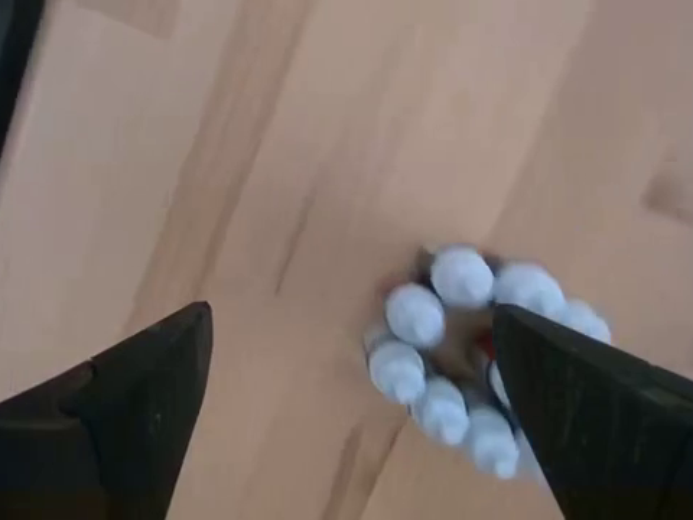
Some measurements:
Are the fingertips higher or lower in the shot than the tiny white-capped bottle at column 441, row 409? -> Higher
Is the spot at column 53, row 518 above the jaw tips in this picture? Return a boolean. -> False
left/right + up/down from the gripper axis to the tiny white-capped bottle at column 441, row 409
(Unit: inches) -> 1.3 in to the right, then 1.8 in down
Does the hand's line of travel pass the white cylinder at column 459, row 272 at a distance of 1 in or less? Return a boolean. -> False
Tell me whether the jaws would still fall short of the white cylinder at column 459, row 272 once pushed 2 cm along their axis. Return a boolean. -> True
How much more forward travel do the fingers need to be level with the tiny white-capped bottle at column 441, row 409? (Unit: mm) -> About 32 mm
